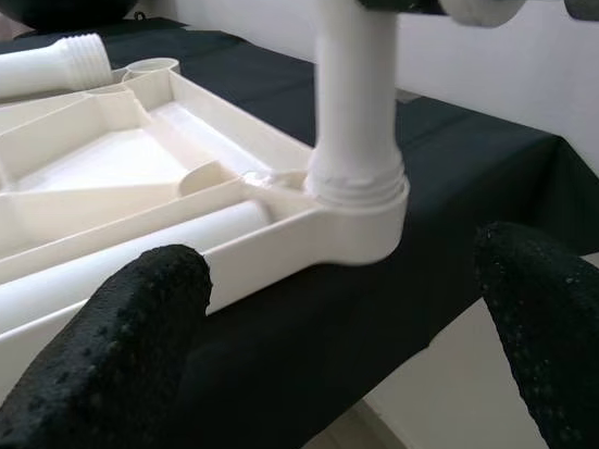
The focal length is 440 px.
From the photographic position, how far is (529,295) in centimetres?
7.7

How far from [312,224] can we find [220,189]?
2.26 inches

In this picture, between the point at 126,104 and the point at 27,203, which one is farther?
the point at 126,104

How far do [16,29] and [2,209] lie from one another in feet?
3.542

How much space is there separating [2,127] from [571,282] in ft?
1.437

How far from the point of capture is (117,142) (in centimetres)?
37.0

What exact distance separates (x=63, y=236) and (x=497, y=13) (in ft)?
0.779

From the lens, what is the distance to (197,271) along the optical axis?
0.312 ft

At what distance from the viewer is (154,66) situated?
0.448 m

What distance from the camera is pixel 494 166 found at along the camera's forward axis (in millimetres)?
317

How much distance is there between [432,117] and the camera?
0.391 metres

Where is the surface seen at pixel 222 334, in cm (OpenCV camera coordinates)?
(-3.3, 4.8, 19.4)

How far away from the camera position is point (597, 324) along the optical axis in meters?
0.063

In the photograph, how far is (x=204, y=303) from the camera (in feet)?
0.339

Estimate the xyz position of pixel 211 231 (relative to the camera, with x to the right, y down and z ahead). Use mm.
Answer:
(-41, 3, 210)

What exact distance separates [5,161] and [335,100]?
0.852ft

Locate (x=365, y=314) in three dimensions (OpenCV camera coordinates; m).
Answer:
(0.035, 0.047, 0.232)

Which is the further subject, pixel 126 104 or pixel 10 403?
pixel 126 104

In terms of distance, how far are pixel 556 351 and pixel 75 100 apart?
0.424 meters

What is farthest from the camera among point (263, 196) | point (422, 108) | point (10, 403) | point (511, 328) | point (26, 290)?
point (422, 108)

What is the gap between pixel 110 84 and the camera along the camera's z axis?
0.435 metres

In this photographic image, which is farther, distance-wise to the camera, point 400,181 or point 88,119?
point 88,119

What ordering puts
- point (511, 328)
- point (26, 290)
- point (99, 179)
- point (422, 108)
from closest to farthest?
1. point (511, 328)
2. point (26, 290)
3. point (99, 179)
4. point (422, 108)
